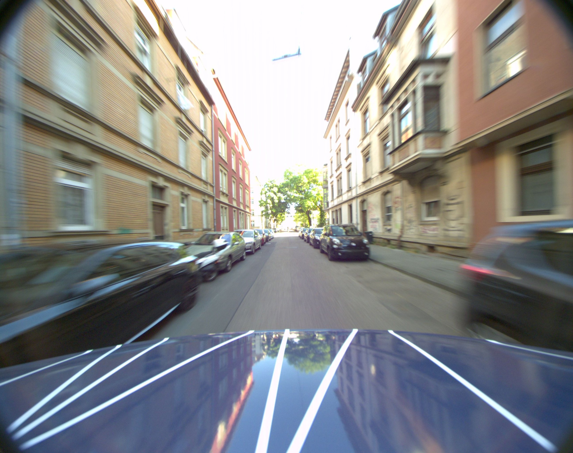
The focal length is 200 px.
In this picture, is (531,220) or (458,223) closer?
(531,220)

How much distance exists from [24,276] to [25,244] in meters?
4.03

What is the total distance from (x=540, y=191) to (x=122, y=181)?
497 inches

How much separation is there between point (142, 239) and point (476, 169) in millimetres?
12289

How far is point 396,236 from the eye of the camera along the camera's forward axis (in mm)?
11368

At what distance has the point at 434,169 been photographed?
7733mm

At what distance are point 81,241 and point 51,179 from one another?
5.78 feet

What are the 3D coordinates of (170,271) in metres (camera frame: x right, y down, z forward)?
(-2.06, 0.75, 3.54)

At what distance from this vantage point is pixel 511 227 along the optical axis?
5.49 m

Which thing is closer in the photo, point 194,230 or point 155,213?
point 155,213

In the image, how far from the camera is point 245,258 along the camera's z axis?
9896 millimetres

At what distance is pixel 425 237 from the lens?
883cm

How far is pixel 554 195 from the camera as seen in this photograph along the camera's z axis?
4.88 metres

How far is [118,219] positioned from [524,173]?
12.4m

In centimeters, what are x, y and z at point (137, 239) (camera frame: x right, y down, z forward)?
(-591, 44, 794)

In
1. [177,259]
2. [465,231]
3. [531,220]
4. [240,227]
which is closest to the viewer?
[177,259]

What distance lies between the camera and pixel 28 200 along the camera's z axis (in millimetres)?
4616

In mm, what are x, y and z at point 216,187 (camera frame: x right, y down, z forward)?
(-6011, -3504, 17140)

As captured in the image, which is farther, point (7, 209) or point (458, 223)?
point (458, 223)

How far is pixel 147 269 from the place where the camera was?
305cm

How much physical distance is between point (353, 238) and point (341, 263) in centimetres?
122

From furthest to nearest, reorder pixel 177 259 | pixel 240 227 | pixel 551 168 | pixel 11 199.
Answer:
pixel 240 227 → pixel 551 168 → pixel 11 199 → pixel 177 259

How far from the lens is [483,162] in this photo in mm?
6228
